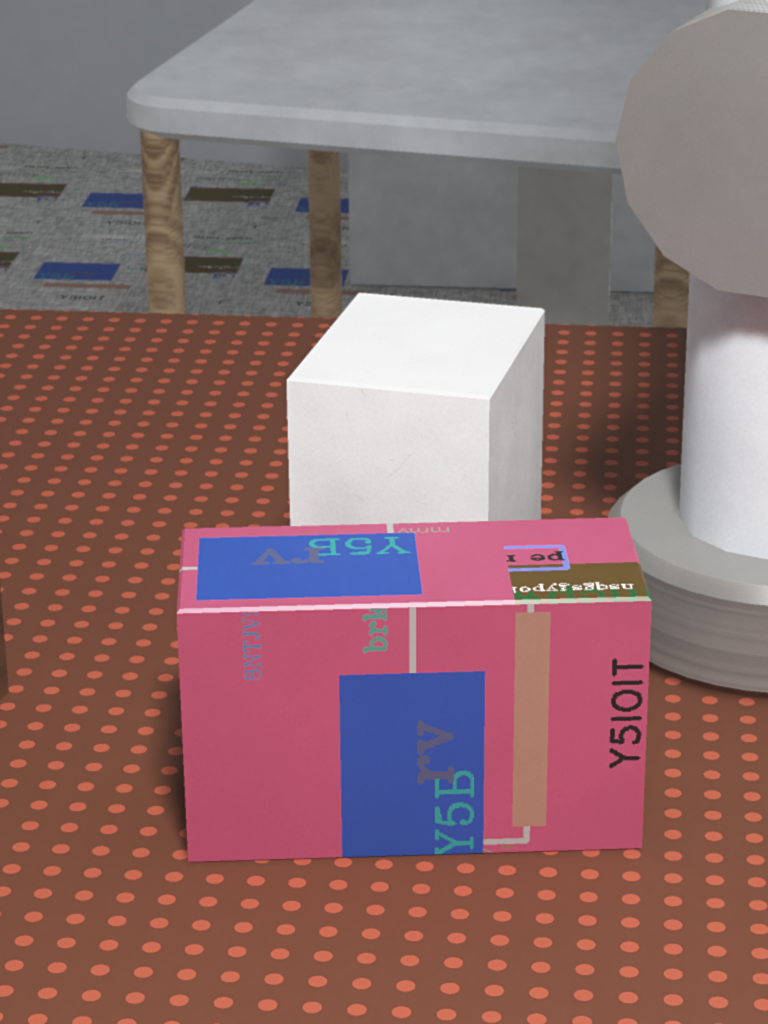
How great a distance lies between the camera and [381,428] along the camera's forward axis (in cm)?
69.8

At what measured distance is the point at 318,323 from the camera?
1.001 m

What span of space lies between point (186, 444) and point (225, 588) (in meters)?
0.269

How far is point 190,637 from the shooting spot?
62.1cm

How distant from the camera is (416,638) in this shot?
0.624m

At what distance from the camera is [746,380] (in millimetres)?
707

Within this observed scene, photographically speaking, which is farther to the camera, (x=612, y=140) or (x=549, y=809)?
(x=612, y=140)

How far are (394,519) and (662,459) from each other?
0.194m

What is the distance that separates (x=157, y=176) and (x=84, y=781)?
1.223m

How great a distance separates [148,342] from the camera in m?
0.984

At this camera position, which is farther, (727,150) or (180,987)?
(727,150)

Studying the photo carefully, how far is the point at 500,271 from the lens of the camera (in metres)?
2.809

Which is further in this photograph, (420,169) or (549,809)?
(420,169)

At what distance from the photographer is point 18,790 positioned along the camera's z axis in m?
0.682

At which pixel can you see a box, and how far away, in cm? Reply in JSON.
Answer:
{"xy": [413, 689], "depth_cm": 63.0}

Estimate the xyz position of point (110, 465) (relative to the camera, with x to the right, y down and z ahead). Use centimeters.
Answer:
(-9.3, -1.6, 87.7)

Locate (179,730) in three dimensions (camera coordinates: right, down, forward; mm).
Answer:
(-56, 60, 710)

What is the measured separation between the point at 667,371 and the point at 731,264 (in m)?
0.270
